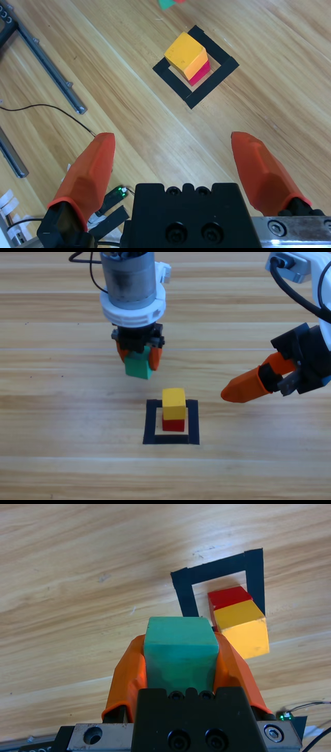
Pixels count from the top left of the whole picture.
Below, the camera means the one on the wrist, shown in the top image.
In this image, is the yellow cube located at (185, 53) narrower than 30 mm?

no

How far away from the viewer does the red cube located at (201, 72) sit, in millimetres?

307 mm

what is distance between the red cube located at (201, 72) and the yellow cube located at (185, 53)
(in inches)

2.2 in

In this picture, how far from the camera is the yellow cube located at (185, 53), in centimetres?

26.0 cm

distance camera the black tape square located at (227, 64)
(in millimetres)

322 mm

